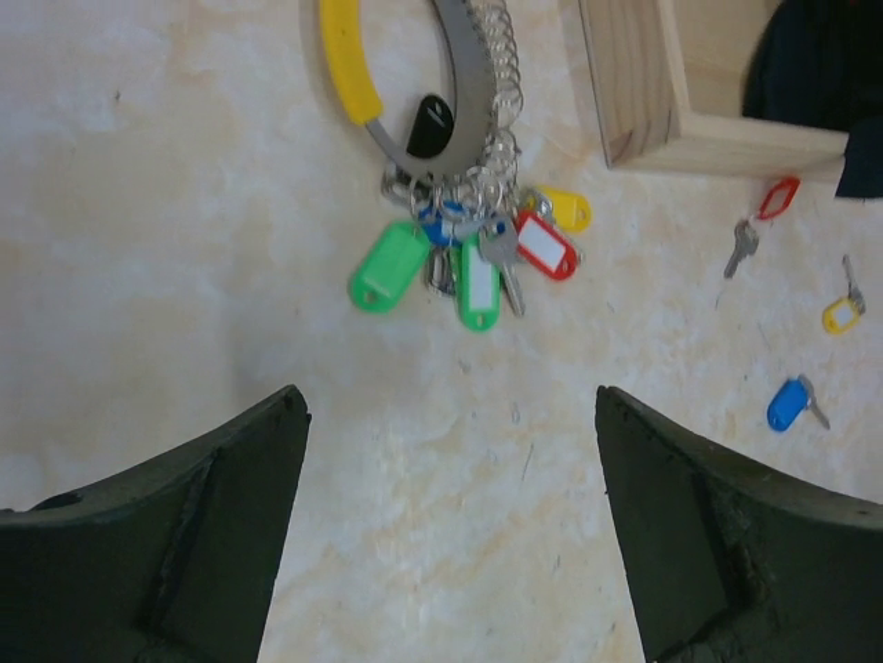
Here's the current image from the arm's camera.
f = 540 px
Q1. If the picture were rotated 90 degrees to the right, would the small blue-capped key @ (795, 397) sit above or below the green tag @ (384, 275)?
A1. below

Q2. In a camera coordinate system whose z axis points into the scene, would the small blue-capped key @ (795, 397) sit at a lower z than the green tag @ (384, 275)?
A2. no

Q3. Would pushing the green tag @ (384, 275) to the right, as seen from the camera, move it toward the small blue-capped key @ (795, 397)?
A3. yes

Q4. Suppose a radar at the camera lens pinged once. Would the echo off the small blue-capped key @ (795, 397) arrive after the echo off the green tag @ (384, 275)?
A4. yes

